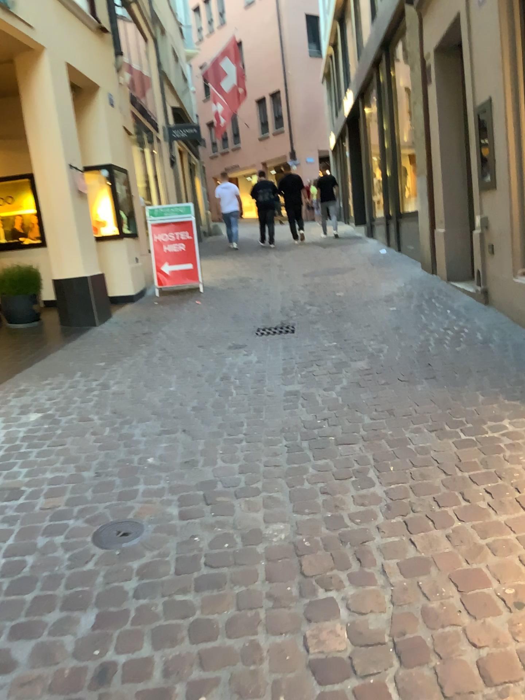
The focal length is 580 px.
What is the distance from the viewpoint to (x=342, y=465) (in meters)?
2.53

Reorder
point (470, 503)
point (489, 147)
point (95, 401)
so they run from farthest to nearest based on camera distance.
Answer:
point (489, 147) → point (95, 401) → point (470, 503)

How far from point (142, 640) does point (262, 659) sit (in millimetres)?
352

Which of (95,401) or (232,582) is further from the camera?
(95,401)

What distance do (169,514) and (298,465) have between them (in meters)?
0.62

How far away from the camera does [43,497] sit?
249cm

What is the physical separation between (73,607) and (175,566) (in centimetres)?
34

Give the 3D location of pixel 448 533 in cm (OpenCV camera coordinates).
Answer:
(62, 63, 192)

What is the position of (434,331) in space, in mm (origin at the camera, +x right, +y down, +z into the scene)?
(1298, -86, 4352)

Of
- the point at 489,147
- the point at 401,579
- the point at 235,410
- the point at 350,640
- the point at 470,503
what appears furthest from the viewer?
the point at 489,147

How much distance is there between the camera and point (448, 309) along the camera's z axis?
4957mm

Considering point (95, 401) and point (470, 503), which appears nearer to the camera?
point (470, 503)

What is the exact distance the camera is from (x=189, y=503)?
7.72 feet

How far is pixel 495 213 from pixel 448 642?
3611 mm

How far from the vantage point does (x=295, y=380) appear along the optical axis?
3.72 meters

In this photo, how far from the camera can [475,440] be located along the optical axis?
252cm

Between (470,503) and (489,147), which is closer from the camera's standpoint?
(470,503)

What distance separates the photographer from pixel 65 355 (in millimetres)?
4871

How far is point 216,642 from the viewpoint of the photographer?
1.60 meters

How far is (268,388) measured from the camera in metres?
3.63

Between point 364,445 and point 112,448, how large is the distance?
126cm

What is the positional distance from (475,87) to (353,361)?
2.29 m

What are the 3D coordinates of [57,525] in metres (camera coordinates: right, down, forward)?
(-0.79, 0.71, 2.26)
